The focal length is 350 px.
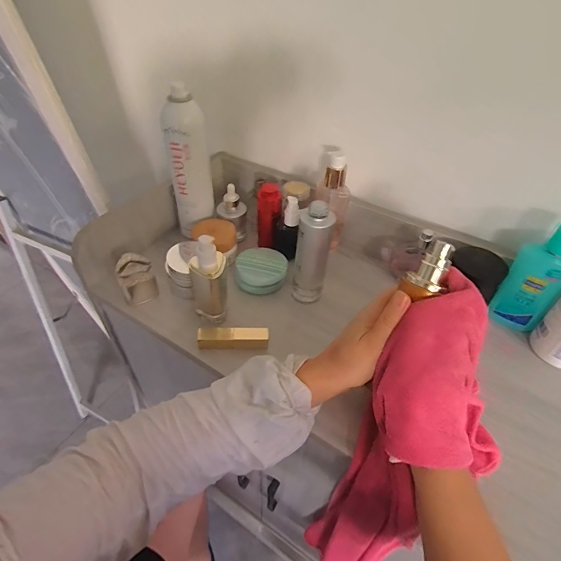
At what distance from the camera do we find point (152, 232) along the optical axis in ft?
1.813

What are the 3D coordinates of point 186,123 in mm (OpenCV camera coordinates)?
(-121, -203, 455)

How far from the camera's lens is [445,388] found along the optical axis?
0.288 m

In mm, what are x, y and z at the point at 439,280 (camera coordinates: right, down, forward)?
(144, 0, 317)

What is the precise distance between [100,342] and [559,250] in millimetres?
1585

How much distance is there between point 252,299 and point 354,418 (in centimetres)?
21.2

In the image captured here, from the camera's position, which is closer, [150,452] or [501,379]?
[150,452]

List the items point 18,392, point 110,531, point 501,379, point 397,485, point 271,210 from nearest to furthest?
point 110,531 → point 397,485 → point 501,379 → point 271,210 → point 18,392

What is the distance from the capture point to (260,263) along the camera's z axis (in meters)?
0.496

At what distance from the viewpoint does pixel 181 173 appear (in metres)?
0.496

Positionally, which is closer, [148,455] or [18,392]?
[148,455]

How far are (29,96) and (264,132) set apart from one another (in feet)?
1.084

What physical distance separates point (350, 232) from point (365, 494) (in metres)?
0.348

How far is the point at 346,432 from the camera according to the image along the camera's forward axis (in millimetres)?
361

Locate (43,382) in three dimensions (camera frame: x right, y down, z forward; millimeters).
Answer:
(-840, 361, 1240)

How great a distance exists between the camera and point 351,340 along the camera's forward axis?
331mm

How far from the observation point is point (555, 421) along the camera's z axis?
393 mm

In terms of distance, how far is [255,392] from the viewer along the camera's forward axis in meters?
0.329

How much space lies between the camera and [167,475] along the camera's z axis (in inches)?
12.49

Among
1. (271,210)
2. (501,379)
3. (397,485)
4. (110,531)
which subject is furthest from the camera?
(271,210)

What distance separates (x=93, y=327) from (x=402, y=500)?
150.9 cm

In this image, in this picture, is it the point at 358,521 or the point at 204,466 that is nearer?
the point at 204,466

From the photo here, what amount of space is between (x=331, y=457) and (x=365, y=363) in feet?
0.418
